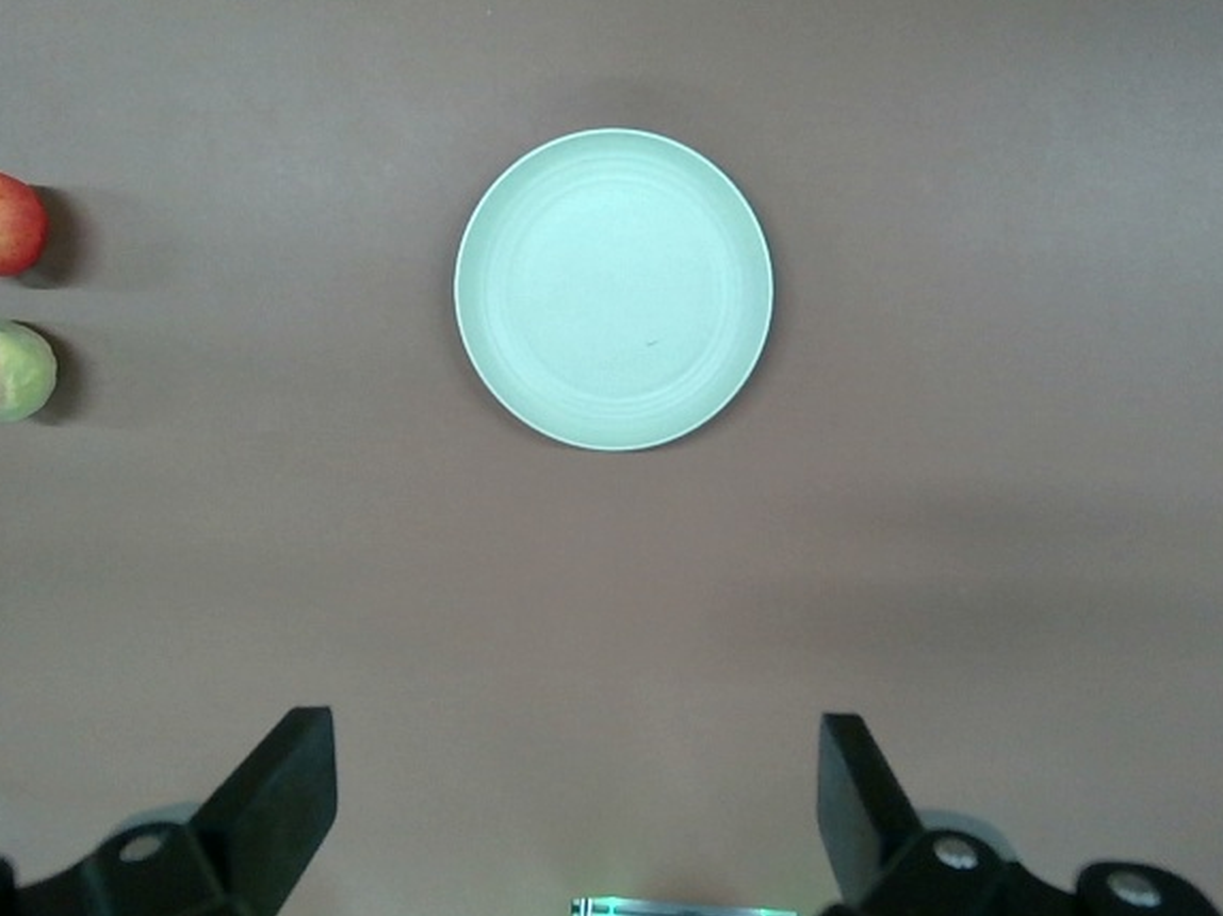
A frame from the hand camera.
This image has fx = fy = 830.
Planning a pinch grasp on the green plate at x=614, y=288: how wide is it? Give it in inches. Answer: I'd say 8.9 inches.
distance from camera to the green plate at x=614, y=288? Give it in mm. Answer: Looks like 600 millimetres.
